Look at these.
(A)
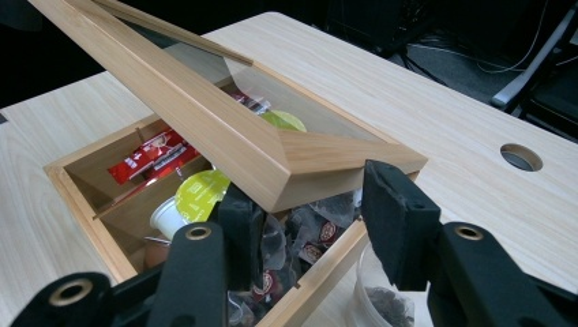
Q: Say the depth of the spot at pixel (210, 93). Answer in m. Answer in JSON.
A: {"answer_m": 0.099}
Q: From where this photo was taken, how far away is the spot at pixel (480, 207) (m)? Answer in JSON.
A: {"answer_m": 0.328}
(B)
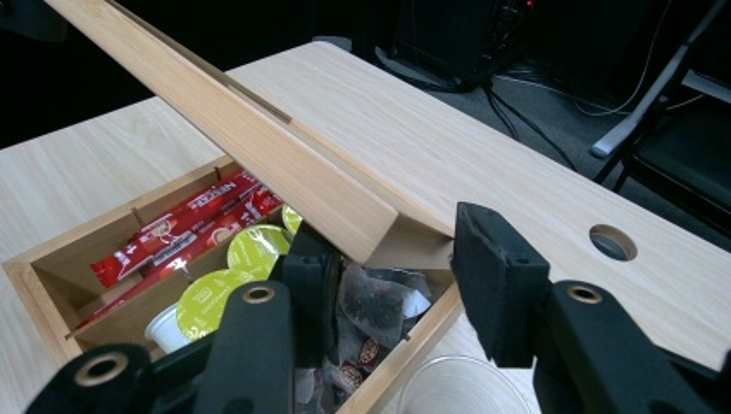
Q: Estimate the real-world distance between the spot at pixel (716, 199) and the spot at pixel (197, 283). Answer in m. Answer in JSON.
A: {"answer_m": 1.058}
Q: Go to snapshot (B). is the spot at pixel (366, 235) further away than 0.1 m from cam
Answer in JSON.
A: {"answer": false}
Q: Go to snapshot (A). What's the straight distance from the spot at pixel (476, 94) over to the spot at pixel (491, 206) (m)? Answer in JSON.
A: {"answer_m": 1.531}
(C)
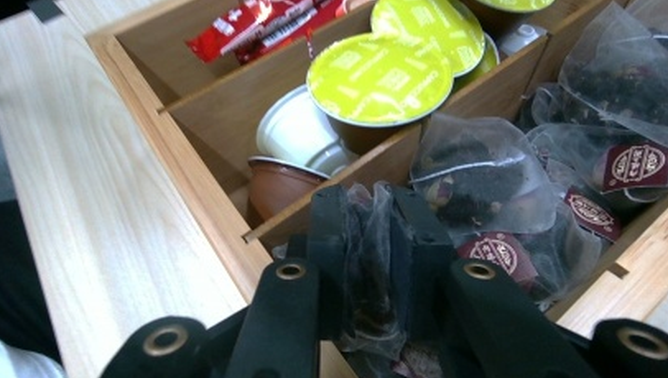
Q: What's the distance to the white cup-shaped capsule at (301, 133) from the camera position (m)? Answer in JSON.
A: {"answer_m": 0.155}
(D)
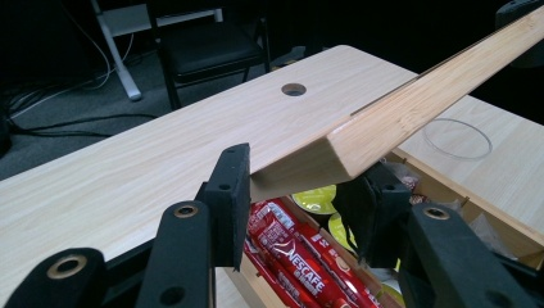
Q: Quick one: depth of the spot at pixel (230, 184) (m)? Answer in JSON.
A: {"answer_m": 0.079}
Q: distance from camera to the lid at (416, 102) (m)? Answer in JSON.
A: {"answer_m": 0.082}
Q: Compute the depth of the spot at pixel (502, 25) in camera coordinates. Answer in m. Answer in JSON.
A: {"answer_m": 0.206}
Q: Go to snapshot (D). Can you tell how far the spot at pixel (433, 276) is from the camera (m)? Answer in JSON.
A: {"answer_m": 0.057}
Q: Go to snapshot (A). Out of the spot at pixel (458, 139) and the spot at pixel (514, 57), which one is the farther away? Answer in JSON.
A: {"answer": "spot at pixel (514, 57)"}
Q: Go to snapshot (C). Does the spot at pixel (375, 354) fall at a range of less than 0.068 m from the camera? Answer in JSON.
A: {"answer": false}
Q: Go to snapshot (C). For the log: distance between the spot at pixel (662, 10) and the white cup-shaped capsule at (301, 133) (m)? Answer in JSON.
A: {"answer_m": 0.154}
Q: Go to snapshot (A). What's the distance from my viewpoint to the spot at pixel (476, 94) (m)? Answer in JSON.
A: {"answer_m": 1.579}
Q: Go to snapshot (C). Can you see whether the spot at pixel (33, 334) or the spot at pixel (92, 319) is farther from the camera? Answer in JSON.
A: {"answer": "spot at pixel (33, 334)"}
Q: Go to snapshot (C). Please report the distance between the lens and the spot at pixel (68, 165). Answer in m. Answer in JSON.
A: {"answer_m": 0.229}
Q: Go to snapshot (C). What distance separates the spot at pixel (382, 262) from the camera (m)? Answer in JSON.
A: {"answer_m": 0.088}
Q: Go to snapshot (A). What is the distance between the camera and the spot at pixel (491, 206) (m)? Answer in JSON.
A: {"answer_m": 0.330}
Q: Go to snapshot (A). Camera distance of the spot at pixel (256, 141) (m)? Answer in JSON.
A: {"answer_m": 0.080}
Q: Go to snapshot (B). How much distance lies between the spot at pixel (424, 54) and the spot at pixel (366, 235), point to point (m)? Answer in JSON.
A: {"answer_m": 1.881}
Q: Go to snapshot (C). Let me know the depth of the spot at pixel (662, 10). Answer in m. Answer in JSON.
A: {"answer_m": 0.144}
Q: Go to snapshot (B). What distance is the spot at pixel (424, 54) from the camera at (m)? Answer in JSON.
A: {"answer_m": 1.783}
